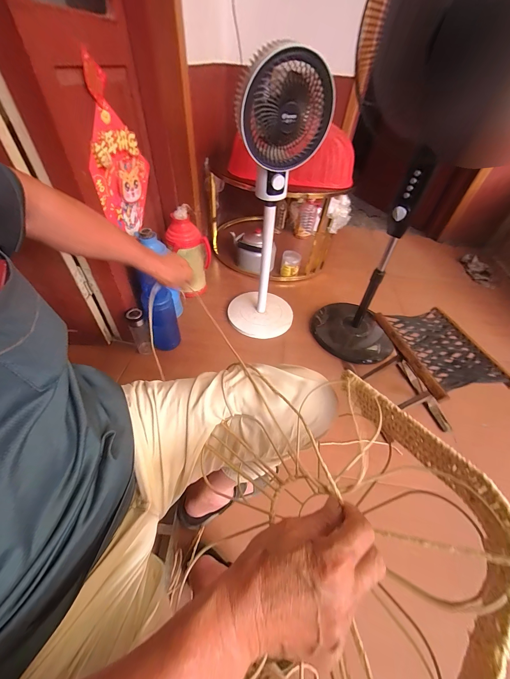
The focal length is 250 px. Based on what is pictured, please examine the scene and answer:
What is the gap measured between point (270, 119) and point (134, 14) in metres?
0.569

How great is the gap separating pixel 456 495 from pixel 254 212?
1.632 metres

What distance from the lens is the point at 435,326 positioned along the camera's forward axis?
80.9 cm

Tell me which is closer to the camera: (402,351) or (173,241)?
(402,351)

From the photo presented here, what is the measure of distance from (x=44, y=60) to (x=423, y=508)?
3.255 ft

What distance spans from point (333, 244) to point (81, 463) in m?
1.679

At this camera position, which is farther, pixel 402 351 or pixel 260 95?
pixel 402 351

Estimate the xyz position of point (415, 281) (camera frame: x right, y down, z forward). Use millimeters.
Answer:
(976, -350, 1546)

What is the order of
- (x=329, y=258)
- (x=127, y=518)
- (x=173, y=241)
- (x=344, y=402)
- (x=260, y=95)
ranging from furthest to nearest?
(x=329, y=258)
(x=173, y=241)
(x=260, y=95)
(x=344, y=402)
(x=127, y=518)

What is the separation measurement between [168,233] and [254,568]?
108.9cm

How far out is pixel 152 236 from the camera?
904 millimetres

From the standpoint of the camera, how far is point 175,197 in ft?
3.672

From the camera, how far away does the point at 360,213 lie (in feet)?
6.645

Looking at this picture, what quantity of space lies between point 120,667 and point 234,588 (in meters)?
0.091

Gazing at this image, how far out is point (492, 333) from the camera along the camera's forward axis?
1.264 m

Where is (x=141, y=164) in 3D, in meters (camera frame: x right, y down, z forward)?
(-0.419, -0.647, 0.941)

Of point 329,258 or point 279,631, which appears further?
point 329,258

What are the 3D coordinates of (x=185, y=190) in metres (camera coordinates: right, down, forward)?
(-0.305, -0.653, 1.115)

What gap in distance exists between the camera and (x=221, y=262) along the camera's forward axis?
148.1 cm

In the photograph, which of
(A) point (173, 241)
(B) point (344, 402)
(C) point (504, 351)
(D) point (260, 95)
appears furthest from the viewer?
(C) point (504, 351)

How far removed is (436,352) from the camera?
742 millimetres

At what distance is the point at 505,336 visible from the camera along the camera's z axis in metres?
1.244

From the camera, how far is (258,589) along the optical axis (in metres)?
0.207
